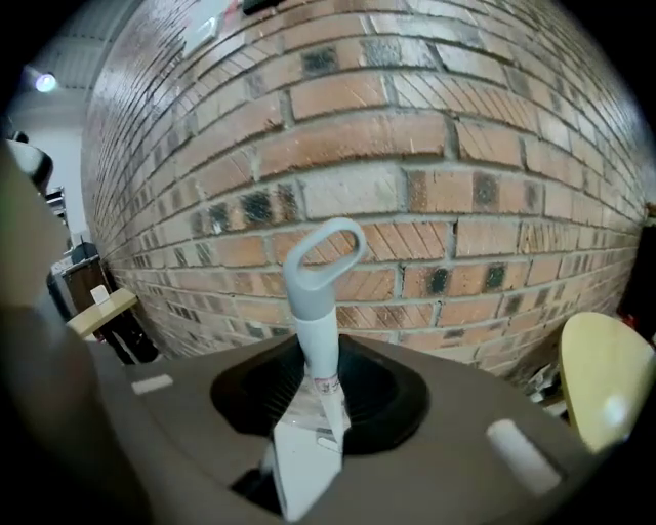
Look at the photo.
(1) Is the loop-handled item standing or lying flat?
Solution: It is standing upright.
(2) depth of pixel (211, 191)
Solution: 20.3 centimetres
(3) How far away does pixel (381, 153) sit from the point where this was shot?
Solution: 14.6 centimetres
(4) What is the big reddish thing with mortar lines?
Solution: Wall
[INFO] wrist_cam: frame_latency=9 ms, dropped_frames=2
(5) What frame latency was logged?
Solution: The logged frame latency was 9 ms.
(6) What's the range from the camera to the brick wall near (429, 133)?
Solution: 12.5 centimetres
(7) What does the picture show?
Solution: A fisheye view shows a white item with a grey looped handle standing at a black base on a grey surface, in front of a brick wall.
